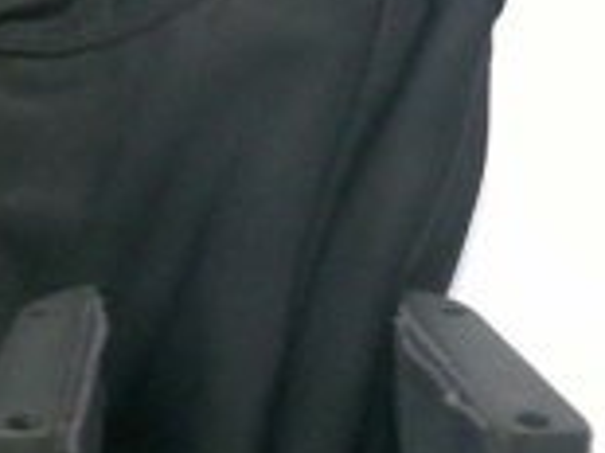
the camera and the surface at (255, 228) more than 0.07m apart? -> yep
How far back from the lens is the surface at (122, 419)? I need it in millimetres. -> 122mm
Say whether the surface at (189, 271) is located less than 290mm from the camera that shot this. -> yep
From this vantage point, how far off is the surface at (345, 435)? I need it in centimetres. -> 11cm
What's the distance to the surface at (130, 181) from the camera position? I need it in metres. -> 0.14m
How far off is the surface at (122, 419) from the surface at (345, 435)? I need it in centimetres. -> 3cm
